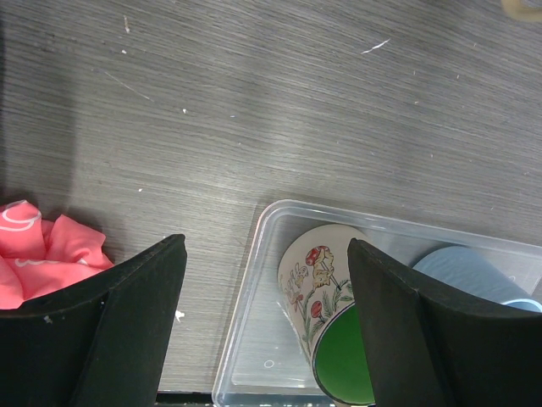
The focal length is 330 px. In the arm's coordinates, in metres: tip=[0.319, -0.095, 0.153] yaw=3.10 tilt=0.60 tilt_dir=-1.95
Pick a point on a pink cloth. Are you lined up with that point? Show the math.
Pink cloth: pixel (47, 256)
Where the gripper would land if it went straight down: (232, 173)
Error right in the picture ≈ -0.140 m
Error up in the picture ≈ -0.051 m
Picture right, in the arm's axes = (cos(yaw), sin(yaw)) = (cos(3.10), sin(3.10)) = (-0.999, 0.042)
Picture up, in the arm's axes = (-sin(yaw), cos(yaw)) = (-0.042, -0.999)
Move = error right * picture right + error up * picture up = -0.140 * (-0.999, 0.042) + (-0.051) * (-0.042, -0.999) = (0.142, 0.045) m
Target = tip + move = (0.319, -0.095) + (0.142, 0.045) = (0.461, -0.050) m
Distance to move = sqrt(0.142^2 + 0.045^2) = 0.149 m
Lined up (within 0.02 m)? 0.149 >= 0.02, so no
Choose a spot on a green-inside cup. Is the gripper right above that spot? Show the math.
Green-inside cup: pixel (340, 362)
Where the gripper would land if it went straight down: (232, 173)
Error right in the picture ≈ 0.063 m
Error up in the picture ≈ -0.117 m
Picture right, in the arm's axes = (cos(yaw), sin(yaw)) = (cos(3.10), sin(3.10)) = (-0.999, 0.042)
Picture up, in the arm's axes = (-sin(yaw), cos(yaw)) = (-0.042, -0.999)
Move = error right * picture right + error up * picture up = 0.063 * (-0.999, 0.042) + (-0.117) * (-0.042, -0.999) = (-0.058, 0.120) m
Target = tip + move = (0.319, -0.095) + (-0.058, 0.120) = (0.261, 0.025) m
Distance to move = sqrt((-0.058)^2 + 0.120^2) = 0.133 m
Lined up (within 0.02 m)? 0.133 >= 0.02, so no
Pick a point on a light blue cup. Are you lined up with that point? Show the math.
Light blue cup: pixel (456, 266)
Where the gripper would land if it went straight down: (232, 173)
Error right in the picture ≈ 0.210 m
Error up in the picture ≈ -0.093 m
Picture right, in the arm's axes = (cos(yaw), sin(yaw)) = (cos(3.10), sin(3.10)) = (-0.999, 0.042)
Picture up, in the arm's axes = (-sin(yaw), cos(yaw)) = (-0.042, -0.999)
Move = error right * picture right + error up * picture up = 0.210 * (-0.999, 0.042) + (-0.093) * (-0.042, -0.999) = (-0.206, 0.102) m
Target = tip + move = (0.319, -0.095) + (-0.206, 0.102) = (0.113, 0.007) m
Distance to move = sqrt((-0.206)^2 + 0.102^2) = 0.230 m
Lined up (within 0.02 m)? 0.230 >= 0.02, so no
